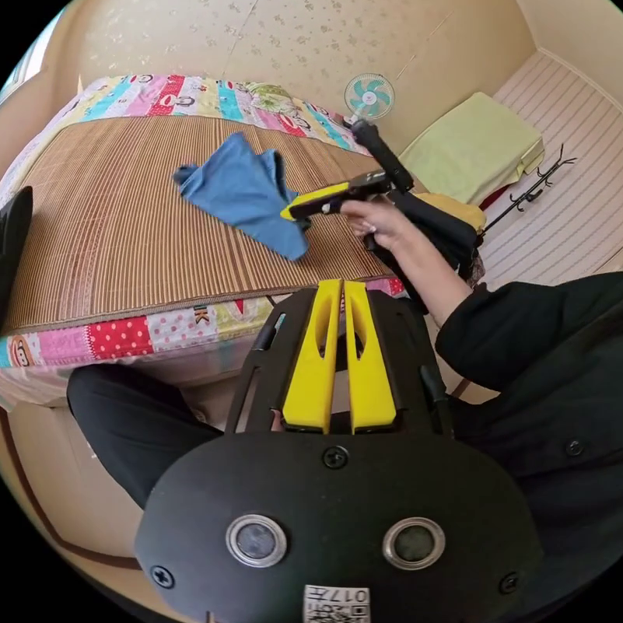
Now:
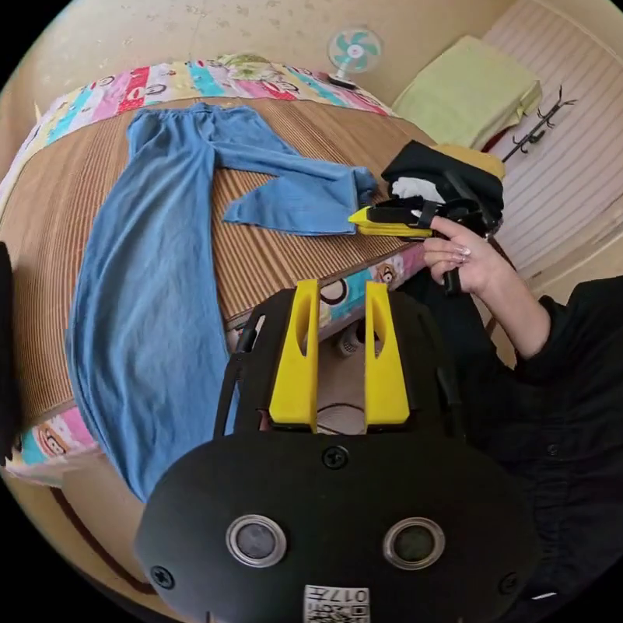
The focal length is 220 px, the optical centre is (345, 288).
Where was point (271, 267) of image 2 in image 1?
[237, 271]
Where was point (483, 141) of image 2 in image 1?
[481, 197]
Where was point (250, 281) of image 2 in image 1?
[216, 277]
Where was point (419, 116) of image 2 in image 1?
[423, 168]
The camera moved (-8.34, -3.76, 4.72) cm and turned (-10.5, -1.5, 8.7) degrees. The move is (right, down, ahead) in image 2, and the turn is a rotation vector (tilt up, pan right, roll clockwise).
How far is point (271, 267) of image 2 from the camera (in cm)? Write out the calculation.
Same point in image 1: (237, 271)
Lens distortion: too large to triangulate
Depth by eye ≈ 32.3 cm
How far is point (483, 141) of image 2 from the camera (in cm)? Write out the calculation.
Same point in image 1: (481, 197)
Lens distortion: too large to triangulate
Depth by eye ≈ 166.0 cm
